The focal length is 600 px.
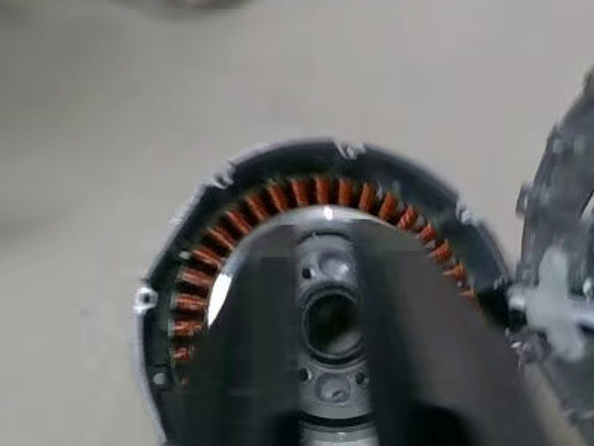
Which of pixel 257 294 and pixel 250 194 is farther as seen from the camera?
pixel 250 194

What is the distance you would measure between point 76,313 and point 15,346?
1.7 cm

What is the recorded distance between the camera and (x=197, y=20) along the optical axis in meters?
0.20

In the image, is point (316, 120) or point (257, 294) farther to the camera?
point (316, 120)

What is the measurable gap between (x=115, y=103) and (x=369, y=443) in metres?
0.13

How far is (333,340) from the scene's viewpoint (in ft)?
0.38

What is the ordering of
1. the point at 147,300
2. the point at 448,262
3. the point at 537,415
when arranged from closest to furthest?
the point at 537,415, the point at 147,300, the point at 448,262

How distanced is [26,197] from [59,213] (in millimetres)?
11

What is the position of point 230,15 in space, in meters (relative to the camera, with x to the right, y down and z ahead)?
(-0.023, -0.072, 0.201)

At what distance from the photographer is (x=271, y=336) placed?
0.239ft

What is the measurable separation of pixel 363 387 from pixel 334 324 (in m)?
0.01

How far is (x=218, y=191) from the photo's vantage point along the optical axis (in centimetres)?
11.6

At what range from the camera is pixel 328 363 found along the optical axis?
11.2 centimetres

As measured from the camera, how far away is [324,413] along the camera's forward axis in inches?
4.19

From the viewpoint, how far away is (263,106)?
19.3 centimetres

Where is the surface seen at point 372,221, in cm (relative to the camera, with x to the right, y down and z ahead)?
(1.6, -0.1, 12.9)

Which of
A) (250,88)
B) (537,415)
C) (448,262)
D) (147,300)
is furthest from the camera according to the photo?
(250,88)

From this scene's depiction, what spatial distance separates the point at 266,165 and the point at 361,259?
0.135 feet

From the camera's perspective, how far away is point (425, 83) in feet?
0.68

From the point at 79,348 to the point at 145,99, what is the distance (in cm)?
7.9

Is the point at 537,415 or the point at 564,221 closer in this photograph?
the point at 537,415

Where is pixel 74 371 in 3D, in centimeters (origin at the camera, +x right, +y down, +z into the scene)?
(-5.9, 3.9, 15.7)

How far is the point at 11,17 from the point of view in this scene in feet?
0.60
